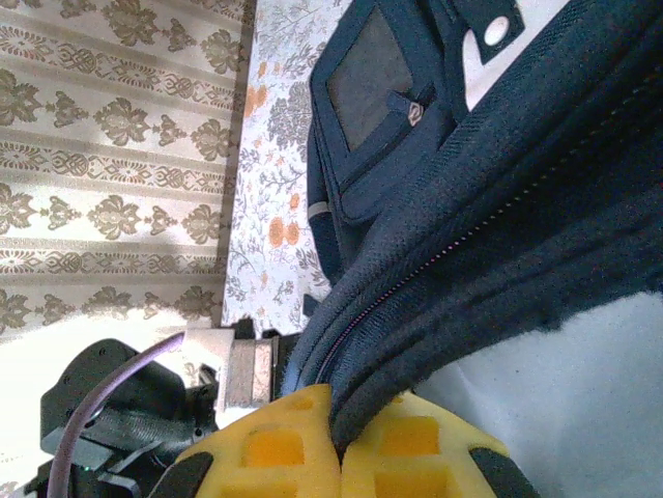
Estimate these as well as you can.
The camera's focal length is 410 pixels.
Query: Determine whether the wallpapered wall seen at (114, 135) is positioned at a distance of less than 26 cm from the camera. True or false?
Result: false
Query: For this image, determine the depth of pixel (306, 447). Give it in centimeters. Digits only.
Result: 6.4
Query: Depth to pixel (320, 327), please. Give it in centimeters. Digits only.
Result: 7.9
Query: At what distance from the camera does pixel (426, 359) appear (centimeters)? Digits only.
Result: 6.0
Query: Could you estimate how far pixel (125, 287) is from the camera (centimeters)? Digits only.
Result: 63.4
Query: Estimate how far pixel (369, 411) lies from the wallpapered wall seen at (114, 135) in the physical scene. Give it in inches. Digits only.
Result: 25.3
